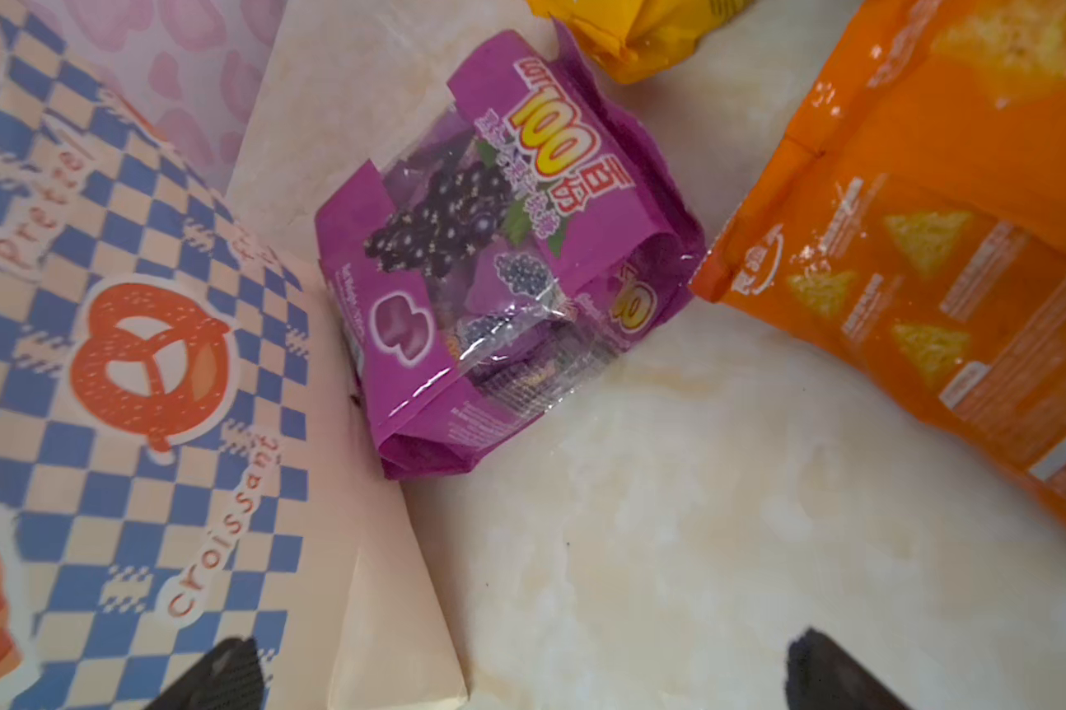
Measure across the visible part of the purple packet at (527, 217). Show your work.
Physical span ≈ 14.6 cm
Opposite edges: (352, 350), (643, 130)
Span in the image = √((643 - 352)² + (350 - 130)²) = 365 px
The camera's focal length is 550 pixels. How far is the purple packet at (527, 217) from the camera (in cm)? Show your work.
Depth = focal length × physical span / span in the image = 550 × 14.6 / 365 = 22.0 cm
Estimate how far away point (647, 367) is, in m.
0.239
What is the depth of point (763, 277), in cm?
19.1
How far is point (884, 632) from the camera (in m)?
0.175
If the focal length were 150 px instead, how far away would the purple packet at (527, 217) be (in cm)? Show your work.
Depth = focal length × physical span / span in the image = 150 × 14.6 / 365 = 6.0 cm
